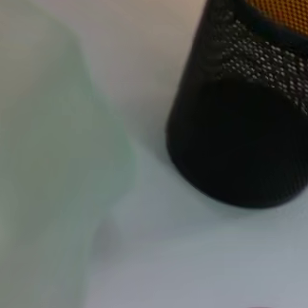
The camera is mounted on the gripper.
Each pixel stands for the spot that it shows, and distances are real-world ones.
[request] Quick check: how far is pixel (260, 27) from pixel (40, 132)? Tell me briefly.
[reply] approx 10.3 cm
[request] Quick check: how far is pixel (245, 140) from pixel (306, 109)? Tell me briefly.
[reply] approx 3.1 cm
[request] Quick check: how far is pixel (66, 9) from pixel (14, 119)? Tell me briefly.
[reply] approx 10.9 cm
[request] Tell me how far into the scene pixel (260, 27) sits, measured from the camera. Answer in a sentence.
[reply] I'd say 20.1 cm.
